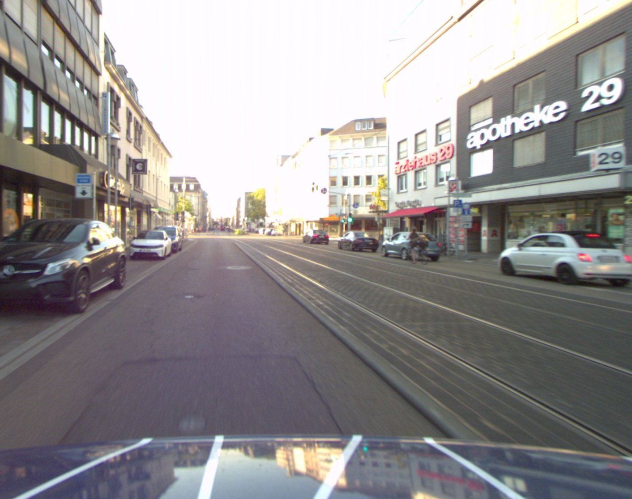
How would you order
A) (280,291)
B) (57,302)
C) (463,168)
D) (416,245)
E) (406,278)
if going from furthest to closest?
(463,168) > (416,245) > (406,278) > (280,291) > (57,302)

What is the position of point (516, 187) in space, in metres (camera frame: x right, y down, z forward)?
(9.46, -3.17, 23.23)

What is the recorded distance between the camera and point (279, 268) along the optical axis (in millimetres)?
15554

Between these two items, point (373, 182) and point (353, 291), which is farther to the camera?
point (373, 182)

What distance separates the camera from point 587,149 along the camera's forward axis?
2133cm

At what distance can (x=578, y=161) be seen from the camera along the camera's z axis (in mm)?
21776

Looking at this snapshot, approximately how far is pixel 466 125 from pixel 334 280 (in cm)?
2125

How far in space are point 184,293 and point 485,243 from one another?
2286 centimetres

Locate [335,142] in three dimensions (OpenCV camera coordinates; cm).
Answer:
(234, -1745, 6826)

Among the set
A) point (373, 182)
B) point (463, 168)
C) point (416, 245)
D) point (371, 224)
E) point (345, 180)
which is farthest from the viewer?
point (371, 224)

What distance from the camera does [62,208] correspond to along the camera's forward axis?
1865 centimetres

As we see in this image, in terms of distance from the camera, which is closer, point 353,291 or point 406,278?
point 353,291

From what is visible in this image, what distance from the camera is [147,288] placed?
34.6 ft

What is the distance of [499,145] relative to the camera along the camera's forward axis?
26.8 meters

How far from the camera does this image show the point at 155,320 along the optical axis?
6980 millimetres

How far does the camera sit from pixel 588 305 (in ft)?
32.6

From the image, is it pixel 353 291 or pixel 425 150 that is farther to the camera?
pixel 425 150

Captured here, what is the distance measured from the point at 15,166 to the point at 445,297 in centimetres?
1085

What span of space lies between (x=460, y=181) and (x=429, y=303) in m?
22.0

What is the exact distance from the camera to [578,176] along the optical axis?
71.8 feet

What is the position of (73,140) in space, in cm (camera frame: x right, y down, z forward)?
(-1115, -503, 1653)

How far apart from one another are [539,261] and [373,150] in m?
55.1

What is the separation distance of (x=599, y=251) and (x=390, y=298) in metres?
6.90
